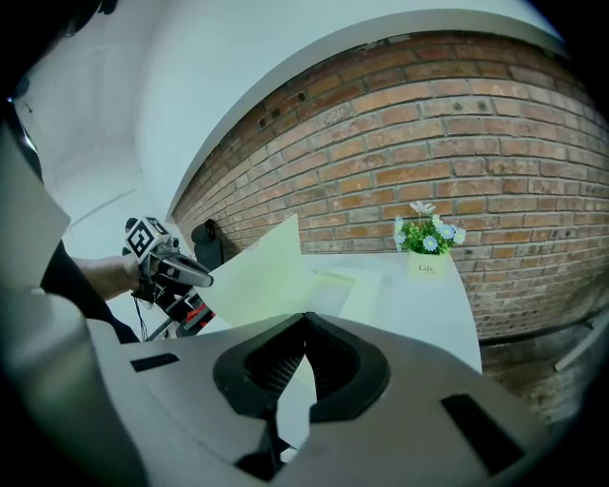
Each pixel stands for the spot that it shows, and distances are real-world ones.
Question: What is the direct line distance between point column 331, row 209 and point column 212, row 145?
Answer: 67.4 cm.

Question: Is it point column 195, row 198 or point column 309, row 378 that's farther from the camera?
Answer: Point column 195, row 198.

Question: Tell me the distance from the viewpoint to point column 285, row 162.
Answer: 53.4 cm.

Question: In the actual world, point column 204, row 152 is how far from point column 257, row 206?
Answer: 42.0 cm.

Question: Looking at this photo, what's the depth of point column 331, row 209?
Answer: 55.1 cm.

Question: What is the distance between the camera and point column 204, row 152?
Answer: 59.3 cm.

